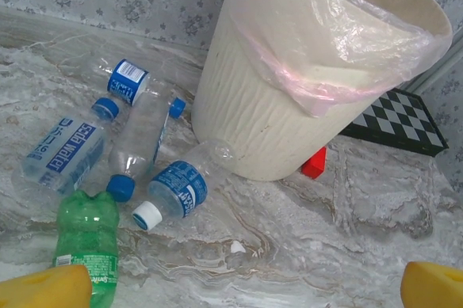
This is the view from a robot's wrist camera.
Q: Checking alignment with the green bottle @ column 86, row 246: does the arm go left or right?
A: Left
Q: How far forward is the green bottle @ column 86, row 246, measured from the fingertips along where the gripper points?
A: Approx. 0.165 m
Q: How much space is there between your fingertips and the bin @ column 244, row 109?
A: Approx. 0.318 m
